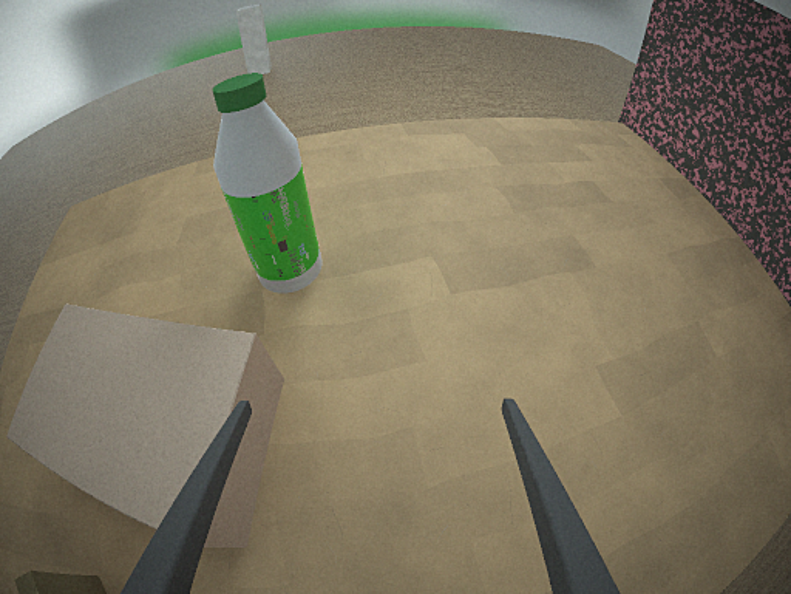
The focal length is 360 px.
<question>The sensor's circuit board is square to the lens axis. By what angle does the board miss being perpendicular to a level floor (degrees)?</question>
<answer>53</answer>
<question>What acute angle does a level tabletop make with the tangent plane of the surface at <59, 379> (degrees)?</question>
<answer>0</answer>
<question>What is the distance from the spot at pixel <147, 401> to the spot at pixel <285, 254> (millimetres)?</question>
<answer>134</answer>
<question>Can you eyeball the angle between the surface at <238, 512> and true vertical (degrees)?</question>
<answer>0</answer>
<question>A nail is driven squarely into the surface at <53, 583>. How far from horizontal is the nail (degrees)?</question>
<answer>0</answer>
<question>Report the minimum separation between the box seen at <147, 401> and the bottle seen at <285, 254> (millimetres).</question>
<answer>71</answer>
